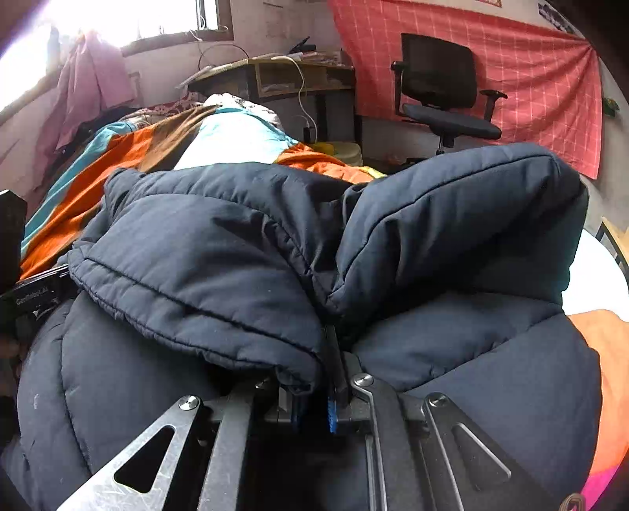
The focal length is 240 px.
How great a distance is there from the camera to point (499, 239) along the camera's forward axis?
11.6 centimetres

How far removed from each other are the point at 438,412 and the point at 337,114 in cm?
184.0

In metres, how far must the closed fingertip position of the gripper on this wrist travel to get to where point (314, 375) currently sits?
0.044

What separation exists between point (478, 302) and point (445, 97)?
1.443 m

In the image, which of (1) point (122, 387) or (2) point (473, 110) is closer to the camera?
(1) point (122, 387)

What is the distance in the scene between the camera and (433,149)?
131.7 cm

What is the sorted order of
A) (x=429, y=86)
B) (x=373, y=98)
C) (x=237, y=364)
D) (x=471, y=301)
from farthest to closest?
(x=373, y=98), (x=429, y=86), (x=471, y=301), (x=237, y=364)

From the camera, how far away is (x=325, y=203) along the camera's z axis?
0.139 metres

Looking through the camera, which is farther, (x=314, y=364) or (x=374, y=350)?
(x=374, y=350)

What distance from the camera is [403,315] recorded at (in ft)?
0.409

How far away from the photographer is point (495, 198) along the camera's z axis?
0.090 m

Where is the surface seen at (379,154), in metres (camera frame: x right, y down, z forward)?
(0.506, -0.872, 1.580)

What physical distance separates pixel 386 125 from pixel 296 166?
1.473 meters

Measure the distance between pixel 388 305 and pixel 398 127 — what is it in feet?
5.516

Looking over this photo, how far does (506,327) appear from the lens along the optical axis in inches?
4.08

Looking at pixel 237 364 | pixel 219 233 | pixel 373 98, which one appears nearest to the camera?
pixel 237 364

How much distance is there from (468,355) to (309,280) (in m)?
0.093

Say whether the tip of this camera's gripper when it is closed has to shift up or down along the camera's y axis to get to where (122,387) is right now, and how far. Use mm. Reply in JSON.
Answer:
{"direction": "down", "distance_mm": 19}

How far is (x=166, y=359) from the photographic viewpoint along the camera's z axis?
94mm

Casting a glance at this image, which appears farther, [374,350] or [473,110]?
[473,110]

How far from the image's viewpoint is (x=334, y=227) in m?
0.131

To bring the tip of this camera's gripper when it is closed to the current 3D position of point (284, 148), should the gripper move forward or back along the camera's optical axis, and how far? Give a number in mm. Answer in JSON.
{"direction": "forward", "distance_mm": 225}

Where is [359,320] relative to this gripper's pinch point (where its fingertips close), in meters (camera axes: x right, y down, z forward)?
(0.024, -0.012, -0.007)

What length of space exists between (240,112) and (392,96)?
1.278m

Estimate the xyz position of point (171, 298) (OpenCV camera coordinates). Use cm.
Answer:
(-5.4, 1.0, 8.2)

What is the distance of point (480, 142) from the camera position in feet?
3.618

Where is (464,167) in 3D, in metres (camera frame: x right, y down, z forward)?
(0.078, -0.053, 0.096)
